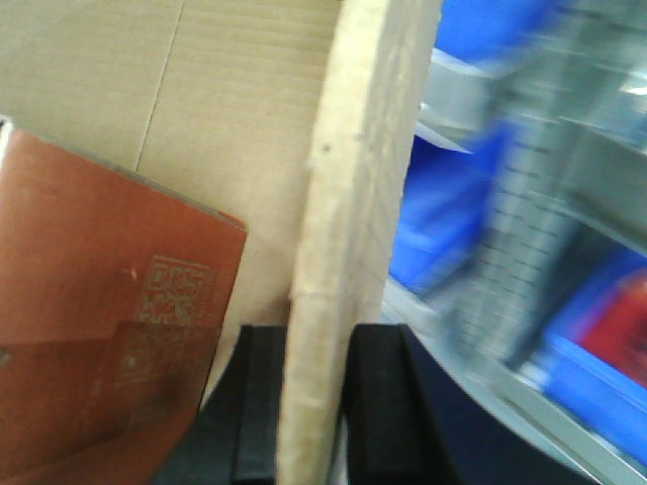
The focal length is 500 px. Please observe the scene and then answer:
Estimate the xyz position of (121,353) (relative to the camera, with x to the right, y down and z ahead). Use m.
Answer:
(-0.077, 0.049, 0.190)

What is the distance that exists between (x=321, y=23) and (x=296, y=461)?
25.4cm

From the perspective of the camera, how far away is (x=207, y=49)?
0.293 meters

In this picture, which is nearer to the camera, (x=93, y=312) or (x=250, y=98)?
(x=93, y=312)

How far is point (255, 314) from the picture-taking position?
0.868 feet

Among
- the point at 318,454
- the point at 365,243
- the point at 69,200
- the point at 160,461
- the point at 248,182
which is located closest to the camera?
the point at 318,454

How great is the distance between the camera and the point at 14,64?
0.320 meters

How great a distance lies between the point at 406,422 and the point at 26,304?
11.6 centimetres

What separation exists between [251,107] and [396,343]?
0.209m

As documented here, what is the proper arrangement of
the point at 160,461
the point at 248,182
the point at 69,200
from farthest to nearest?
the point at 248,182 → the point at 160,461 → the point at 69,200

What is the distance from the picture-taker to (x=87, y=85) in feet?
1.005

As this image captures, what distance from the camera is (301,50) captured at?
281mm

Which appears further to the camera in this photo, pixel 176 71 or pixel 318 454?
pixel 176 71

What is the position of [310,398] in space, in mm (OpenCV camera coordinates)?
(-2, 27, 78)

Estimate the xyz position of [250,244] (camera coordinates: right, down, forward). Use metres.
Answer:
(-0.039, 0.010, 0.267)

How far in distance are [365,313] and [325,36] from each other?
0.198m

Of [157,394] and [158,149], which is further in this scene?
[158,149]

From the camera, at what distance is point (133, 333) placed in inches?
7.62

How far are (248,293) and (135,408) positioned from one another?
8.0 centimetres

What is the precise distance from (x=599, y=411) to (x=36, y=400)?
0.890 metres

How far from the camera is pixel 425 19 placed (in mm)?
143

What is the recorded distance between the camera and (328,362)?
3.13 inches

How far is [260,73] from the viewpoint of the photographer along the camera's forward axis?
283 millimetres
